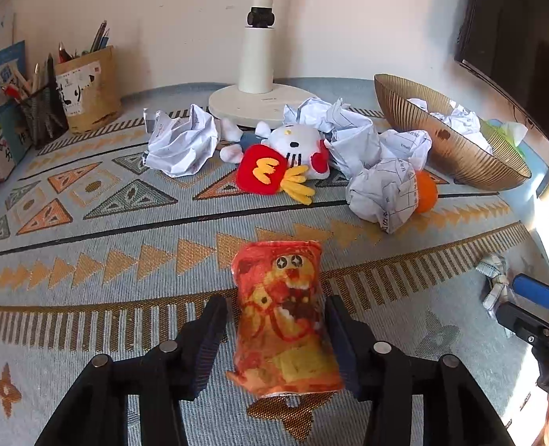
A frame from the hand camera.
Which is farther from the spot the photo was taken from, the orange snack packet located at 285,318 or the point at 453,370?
The orange snack packet located at 285,318.

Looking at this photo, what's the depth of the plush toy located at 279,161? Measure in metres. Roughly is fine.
About 0.18 m.

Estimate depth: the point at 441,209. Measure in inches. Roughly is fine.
About 8 in.

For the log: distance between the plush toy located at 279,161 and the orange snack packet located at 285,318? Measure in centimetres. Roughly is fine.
About 12 cm.

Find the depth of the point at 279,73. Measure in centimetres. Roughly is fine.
About 37 cm.

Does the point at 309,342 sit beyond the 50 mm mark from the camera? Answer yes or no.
Yes.

